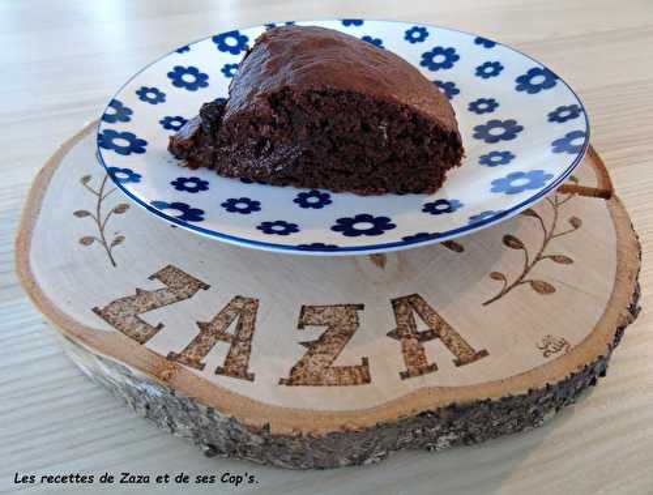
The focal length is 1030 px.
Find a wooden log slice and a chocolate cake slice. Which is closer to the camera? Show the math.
Wooden log slice: at (331, 319), depth ~ 36.9 cm
Chocolate cake slice: at (325, 118), depth ~ 40.9 cm
Compare the depths: 36.9 < 40.9
Answer: wooden log slice
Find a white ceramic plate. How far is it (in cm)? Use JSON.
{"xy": [294, 220], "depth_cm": 39.3}
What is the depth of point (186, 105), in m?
0.459
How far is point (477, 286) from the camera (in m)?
0.379
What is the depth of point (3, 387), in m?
0.374
